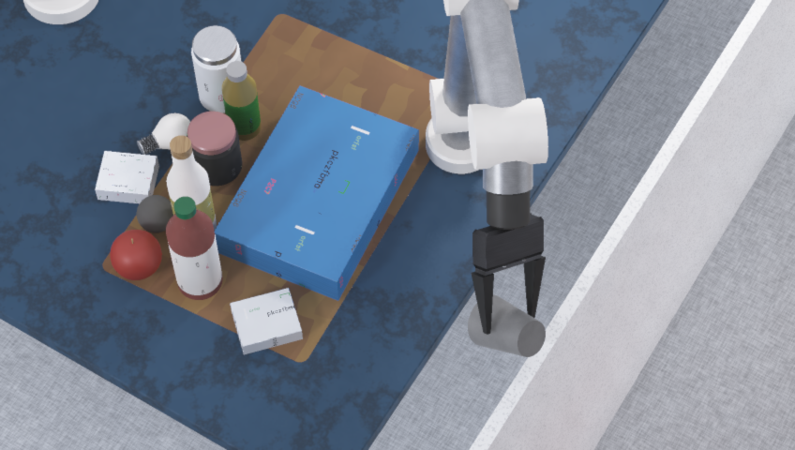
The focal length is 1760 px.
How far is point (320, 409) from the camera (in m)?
2.489
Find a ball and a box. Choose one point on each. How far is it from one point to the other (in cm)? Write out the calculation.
Ball: pixel (154, 213), depth ~ 259.6 cm
Box: pixel (127, 177), depth ~ 265.5 cm
Difference across the image ~ 7.3 cm
Depth difference = 265.5 - 259.6 = 5.9 cm
Total distance = sqrt(difference across the image**2 + depth difference**2) = sqrt(7.3**2 + 5.9**2) = 9.4 cm
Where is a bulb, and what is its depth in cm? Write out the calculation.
Position in the image: (164, 133)
Opposite edges: (142, 151), (185, 118)
Span in the image = sqrt((185 - 142)**2 + (151 - 118)**2) = 54 px
Actual span ~ 8.4 cm
Depth = focal length * actual span / span in the image = 1760 * 8.4 / 54 = 273.8 cm
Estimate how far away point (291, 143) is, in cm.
265.2
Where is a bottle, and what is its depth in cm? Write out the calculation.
Position in the image: (241, 100)
Opposite edges: (224, 103), (257, 98)
Span in the image = sqrt((257 - 224)**2 + (103 - 98)**2) = 33 px
Actual span ~ 4.9 cm
Depth = focal length * actual span / span in the image = 1760 * 4.9 / 33 = 261.3 cm
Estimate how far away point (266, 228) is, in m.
2.576
